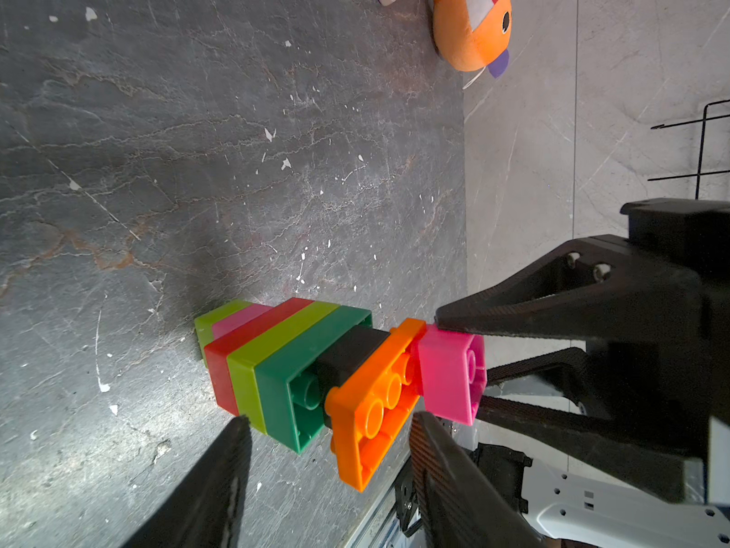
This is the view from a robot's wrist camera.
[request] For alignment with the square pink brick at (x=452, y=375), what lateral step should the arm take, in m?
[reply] right: 0.048 m
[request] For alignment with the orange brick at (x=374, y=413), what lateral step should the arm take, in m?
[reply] right: 0.013 m
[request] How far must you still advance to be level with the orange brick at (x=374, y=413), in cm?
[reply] 0.5 cm
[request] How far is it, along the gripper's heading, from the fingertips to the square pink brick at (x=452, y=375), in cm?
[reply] 2.7 cm
